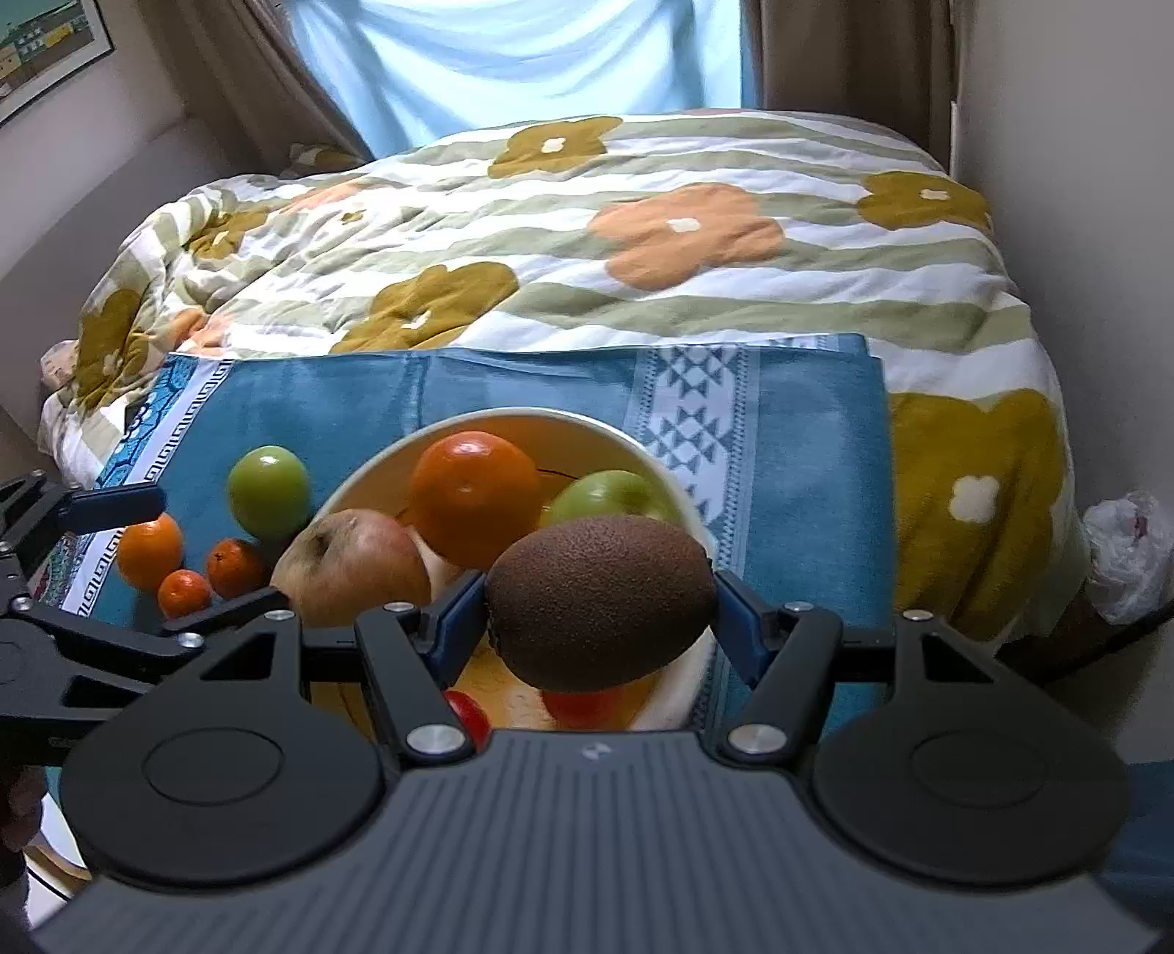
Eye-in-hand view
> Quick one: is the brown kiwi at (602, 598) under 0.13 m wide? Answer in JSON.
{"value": true}
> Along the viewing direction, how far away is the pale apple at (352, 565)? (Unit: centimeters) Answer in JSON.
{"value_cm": 19.6}
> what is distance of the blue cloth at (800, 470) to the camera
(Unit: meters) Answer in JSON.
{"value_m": 0.257}
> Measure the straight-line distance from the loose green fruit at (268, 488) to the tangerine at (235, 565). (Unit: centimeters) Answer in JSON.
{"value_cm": 5.1}
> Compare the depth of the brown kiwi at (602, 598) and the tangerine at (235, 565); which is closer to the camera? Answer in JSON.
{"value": "brown kiwi"}
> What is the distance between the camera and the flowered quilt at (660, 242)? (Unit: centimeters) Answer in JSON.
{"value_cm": 74.3}
